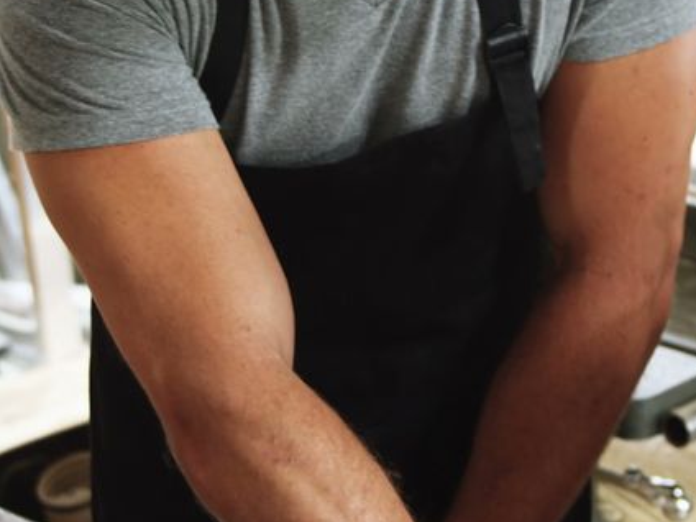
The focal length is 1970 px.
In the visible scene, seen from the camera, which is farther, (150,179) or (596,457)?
(596,457)

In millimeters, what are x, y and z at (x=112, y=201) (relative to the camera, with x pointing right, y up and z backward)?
(-191, 49, -1608)

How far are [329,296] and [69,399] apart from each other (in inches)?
74.5

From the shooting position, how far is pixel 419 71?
5.83ft

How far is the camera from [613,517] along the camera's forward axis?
7.93 ft

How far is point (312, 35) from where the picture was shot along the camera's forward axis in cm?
173

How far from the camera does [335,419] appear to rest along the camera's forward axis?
163 centimetres

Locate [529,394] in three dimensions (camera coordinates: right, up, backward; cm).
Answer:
(17, -13, -188)

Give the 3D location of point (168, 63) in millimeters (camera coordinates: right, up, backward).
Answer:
(-149, 164, -1634)

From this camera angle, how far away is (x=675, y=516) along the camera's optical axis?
238 centimetres

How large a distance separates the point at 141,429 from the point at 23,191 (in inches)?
73.0

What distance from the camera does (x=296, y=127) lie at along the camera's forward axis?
177 centimetres

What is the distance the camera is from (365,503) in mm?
1594

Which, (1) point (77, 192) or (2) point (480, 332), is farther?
(2) point (480, 332)

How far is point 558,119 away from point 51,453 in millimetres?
1676

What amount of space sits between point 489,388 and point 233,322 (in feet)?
1.35

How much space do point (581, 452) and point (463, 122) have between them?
339mm

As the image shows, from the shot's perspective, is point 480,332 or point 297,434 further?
point 480,332

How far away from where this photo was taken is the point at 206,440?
1630mm

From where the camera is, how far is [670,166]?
1821 mm

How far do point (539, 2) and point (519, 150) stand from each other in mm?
146
